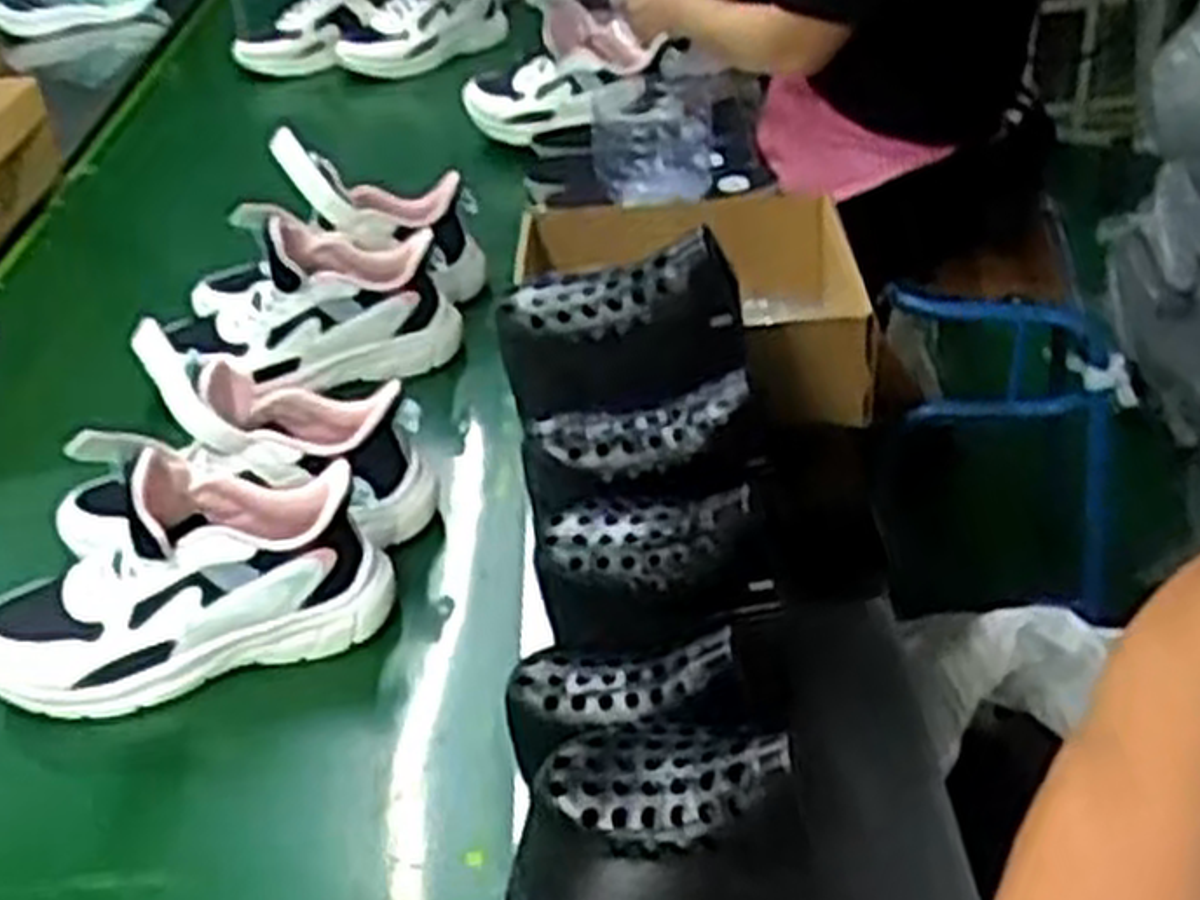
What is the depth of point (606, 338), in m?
0.797
